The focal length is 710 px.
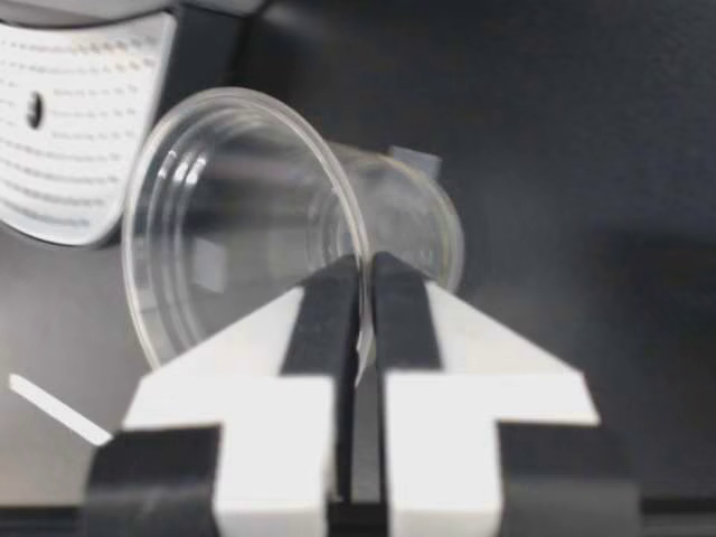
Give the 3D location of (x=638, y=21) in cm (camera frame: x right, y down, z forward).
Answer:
(7.6, -6.9, 19.0)

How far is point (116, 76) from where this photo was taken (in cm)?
28.0

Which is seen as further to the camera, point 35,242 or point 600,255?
point 35,242

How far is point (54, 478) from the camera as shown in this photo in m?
0.38

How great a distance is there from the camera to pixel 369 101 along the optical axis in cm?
24.6

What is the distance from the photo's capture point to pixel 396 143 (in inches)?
9.42

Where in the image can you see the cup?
(241, 224)

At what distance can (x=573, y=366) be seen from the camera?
0.20 metres

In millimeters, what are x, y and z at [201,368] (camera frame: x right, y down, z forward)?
(-16, 9, 75)

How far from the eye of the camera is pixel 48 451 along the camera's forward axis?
1.266 ft

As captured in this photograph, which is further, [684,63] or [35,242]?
[35,242]

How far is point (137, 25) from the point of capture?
0.27m

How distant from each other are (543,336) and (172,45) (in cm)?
16.6

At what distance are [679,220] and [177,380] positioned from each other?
15.5cm

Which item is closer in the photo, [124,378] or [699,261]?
[699,261]

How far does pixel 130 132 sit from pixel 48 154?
2.31 inches

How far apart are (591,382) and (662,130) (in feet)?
0.23

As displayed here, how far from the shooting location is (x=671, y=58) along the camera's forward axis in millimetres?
185
